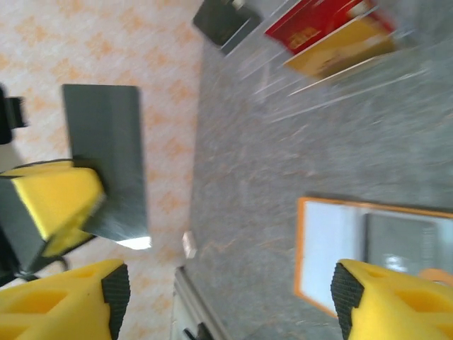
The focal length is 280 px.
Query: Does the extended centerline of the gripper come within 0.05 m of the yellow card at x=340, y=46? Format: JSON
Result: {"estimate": false}
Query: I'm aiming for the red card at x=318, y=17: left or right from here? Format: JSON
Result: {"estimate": "right"}
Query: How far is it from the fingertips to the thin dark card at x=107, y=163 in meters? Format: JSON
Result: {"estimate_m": 0.090}
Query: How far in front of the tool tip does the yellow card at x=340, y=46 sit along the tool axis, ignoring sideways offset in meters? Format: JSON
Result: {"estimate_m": 0.166}
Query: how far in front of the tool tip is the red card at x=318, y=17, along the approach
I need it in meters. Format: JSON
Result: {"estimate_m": 0.168}
